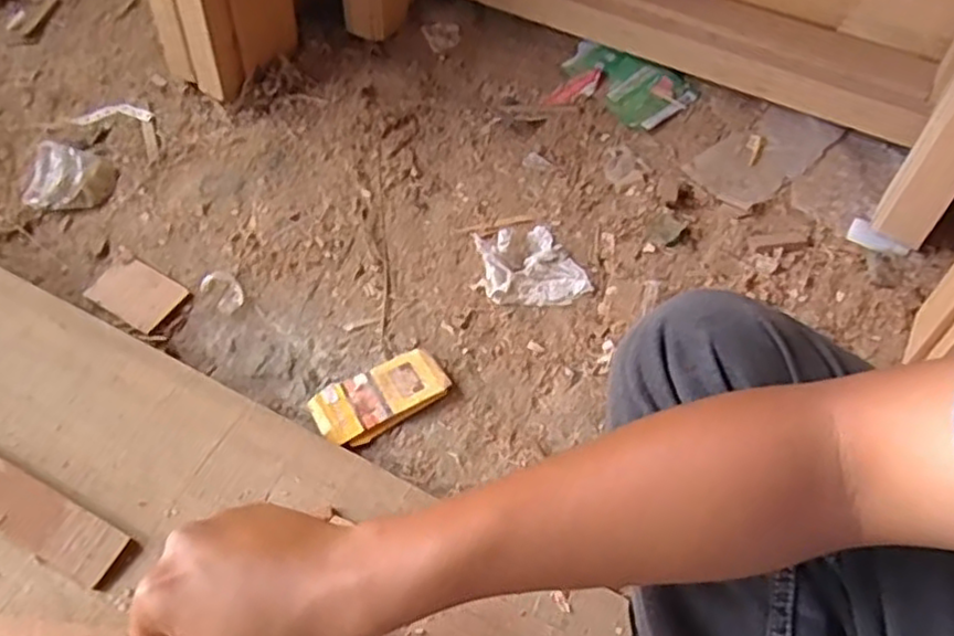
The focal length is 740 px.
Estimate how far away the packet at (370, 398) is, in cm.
69.6
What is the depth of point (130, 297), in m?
0.773
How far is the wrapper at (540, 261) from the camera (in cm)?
77.5
